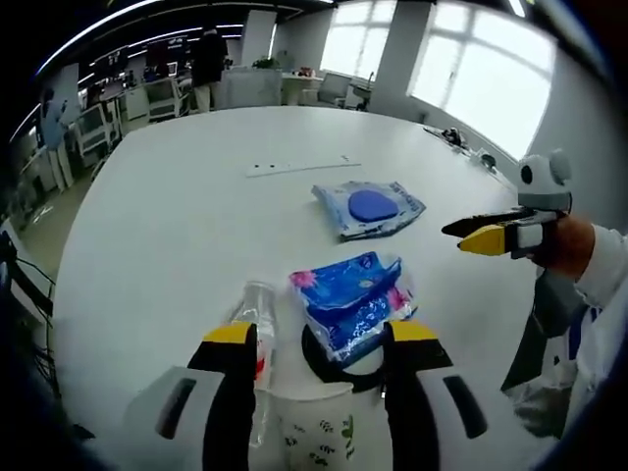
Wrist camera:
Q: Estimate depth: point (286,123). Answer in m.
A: 0.648 meters
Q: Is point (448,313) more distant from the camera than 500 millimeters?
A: no
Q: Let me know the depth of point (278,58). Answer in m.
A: 4.089 meters
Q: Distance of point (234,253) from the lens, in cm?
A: 26.0 centimeters
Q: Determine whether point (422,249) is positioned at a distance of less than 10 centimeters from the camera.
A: no
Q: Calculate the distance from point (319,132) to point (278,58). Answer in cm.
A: 579.4 centimeters
